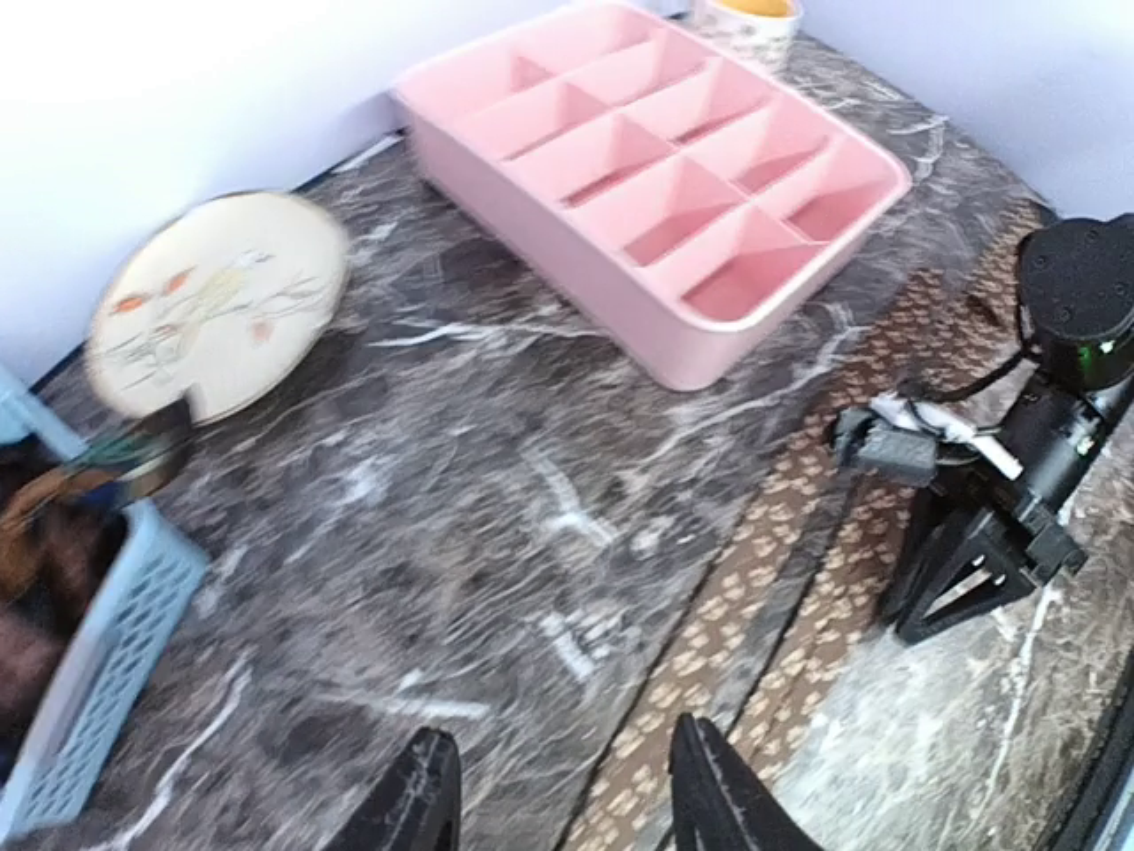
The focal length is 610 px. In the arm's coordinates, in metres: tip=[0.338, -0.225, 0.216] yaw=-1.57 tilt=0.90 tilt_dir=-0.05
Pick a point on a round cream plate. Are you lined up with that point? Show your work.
Round cream plate: pixel (222, 302)
Going straight down, the gripper lands at: (542, 729)
Error right in the image: about -0.222 m
Error up in the image: about 0.257 m
Image right, in the arm's axes = (cos(yaw), sin(yaw)) = (cos(-1.57), sin(-1.57)) = (0.001, -1.000)
Image up, in the arm's axes = (-sin(yaw), cos(yaw)) = (1.000, 0.001)
Move = error right * image right + error up * image up = -0.222 * (0.001, -1.000) + 0.257 * (1.000, 0.001) = (0.257, 0.222) m
Target = tip + move = (0.338, -0.225) + (0.257, 0.222) = (0.595, -0.003) m
Length of the move = sqrt(0.257^2 + 0.222^2) = 0.340 m
Lined up (within 0.02 m)? 0.340 >= 0.02, so no
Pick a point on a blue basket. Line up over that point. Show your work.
Blue basket: pixel (155, 575)
Going straight down, the gripper lands at: (542, 729)
Error right in the image: about -0.197 m
Error up in the image: about 0.059 m
Image right, in the arm's axes = (cos(yaw), sin(yaw)) = (cos(-1.57), sin(-1.57)) = (0.001, -1.000)
Image up, in the arm's axes = (-sin(yaw), cos(yaw)) = (1.000, 0.001)
Move = error right * image right + error up * image up = -0.197 * (0.001, -1.000) + 0.059 * (1.000, 0.001) = (0.059, 0.197) m
Target = tip + move = (0.338, -0.225) + (0.059, 0.197) = (0.397, -0.028) m
Length of the move = sqrt(0.059^2 + 0.197^2) = 0.206 m
Lined up before the move (within 0.02 m)? 0.206 >= 0.02, so no
